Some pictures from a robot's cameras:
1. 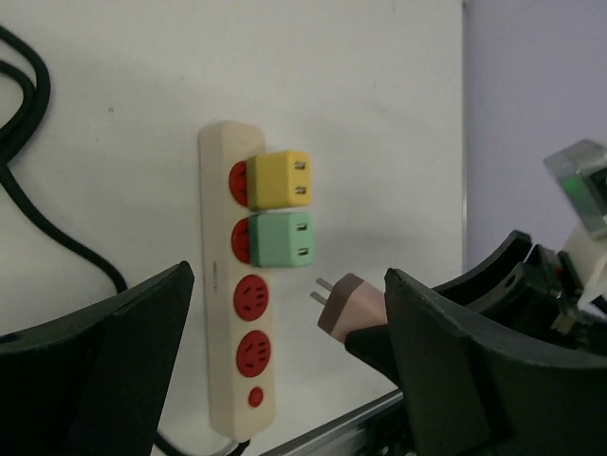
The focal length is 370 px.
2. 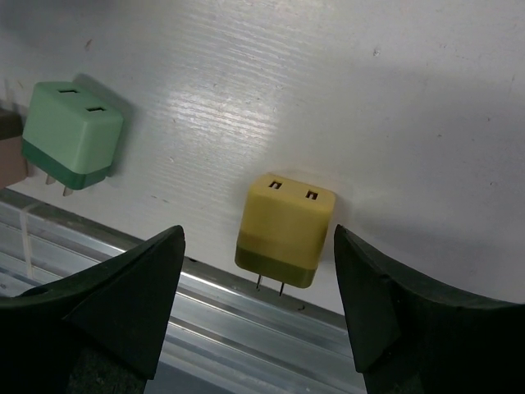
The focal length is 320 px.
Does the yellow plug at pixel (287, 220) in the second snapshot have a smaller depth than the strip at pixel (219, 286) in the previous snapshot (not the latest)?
yes
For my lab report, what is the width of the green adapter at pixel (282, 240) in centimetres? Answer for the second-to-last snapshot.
4.8 centimeters
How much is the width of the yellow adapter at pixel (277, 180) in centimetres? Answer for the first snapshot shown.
4.8 centimeters
